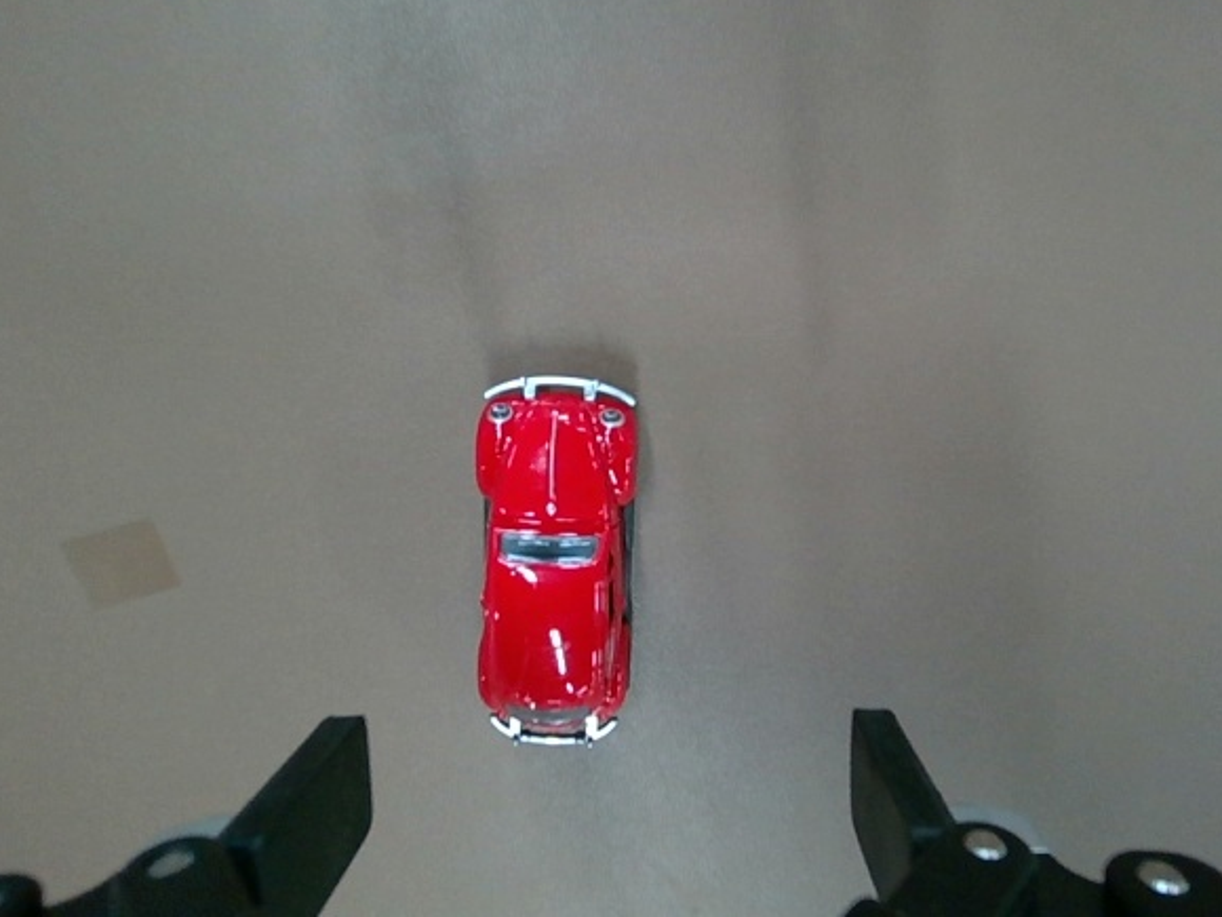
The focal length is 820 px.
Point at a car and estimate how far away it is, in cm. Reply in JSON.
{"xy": [559, 443], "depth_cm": 21.9}
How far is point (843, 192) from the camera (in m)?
0.232
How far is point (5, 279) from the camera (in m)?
0.229
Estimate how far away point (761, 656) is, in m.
0.264
